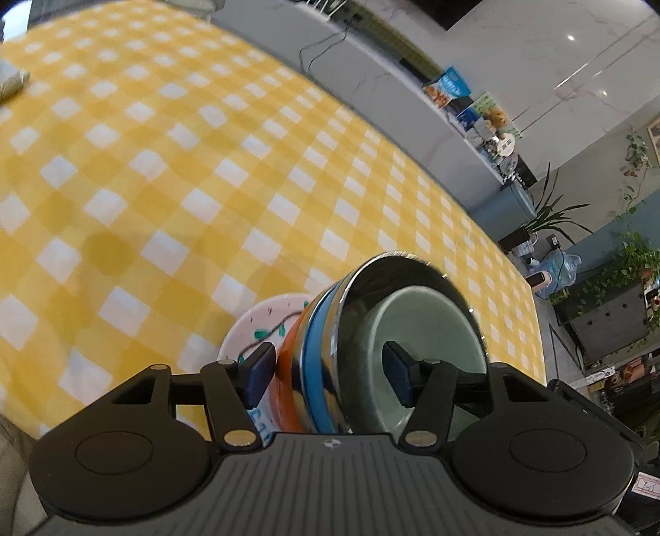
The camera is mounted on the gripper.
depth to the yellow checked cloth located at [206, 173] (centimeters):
25
